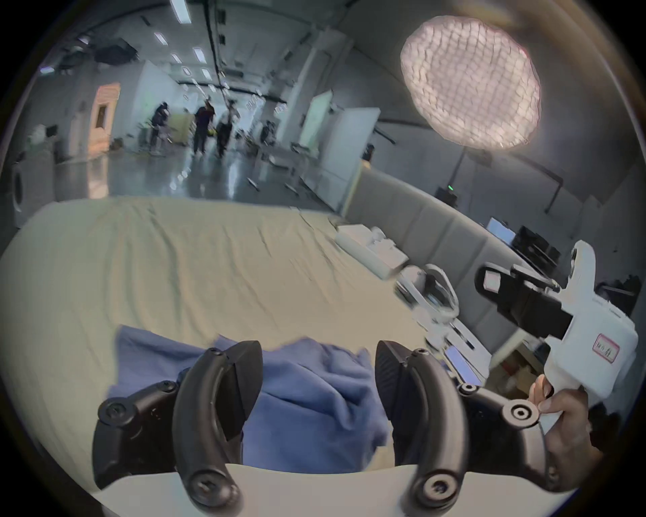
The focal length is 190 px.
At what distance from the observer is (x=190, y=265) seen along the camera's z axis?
0.432 m

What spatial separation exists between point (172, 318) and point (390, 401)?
1.327 ft

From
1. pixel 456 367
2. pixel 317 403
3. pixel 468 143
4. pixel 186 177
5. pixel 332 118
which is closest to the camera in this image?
pixel 317 403

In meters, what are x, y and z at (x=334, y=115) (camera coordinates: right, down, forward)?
(0.235, -2.874, 3.112)

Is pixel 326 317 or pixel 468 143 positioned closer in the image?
pixel 326 317

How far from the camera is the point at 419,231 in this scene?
789 millimetres

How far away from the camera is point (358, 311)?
52.1 cm

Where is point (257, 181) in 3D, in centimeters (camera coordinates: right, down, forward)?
(-125.7, -149.0, 335.6)

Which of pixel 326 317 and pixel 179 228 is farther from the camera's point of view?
pixel 179 228

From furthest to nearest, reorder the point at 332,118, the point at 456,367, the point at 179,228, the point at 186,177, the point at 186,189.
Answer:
the point at 332,118
the point at 186,177
the point at 186,189
the point at 179,228
the point at 456,367

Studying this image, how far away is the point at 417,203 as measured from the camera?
791mm

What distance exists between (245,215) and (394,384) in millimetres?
864

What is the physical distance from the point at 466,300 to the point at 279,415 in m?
0.737

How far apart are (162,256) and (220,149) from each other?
619.7 centimetres

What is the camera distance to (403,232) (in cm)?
85.9

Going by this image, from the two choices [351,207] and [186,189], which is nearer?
[351,207]

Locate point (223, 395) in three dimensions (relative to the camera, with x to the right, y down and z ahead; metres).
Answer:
(-0.033, 0.045, 0.047)

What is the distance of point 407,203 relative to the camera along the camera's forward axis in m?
0.834

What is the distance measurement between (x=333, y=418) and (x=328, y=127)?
4.207 m

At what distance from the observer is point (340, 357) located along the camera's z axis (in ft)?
1.161

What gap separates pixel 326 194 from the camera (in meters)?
3.271

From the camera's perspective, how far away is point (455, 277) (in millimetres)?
647

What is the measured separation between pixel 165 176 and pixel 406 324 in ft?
12.736
